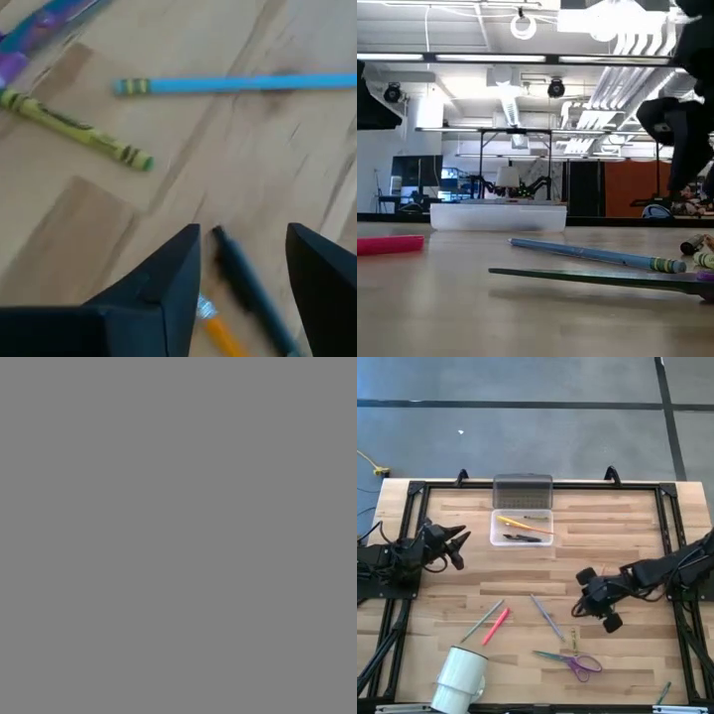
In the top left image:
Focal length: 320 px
the blue pencil located at <267, 82> distance (gripper tips) (inches) ... 4.4
the yellow-green crayon located at <73, 127> distance (gripper tips) (inches) ... 4.2
the black pen located at <246, 279> distance (gripper tips) (inches) ... 2.1
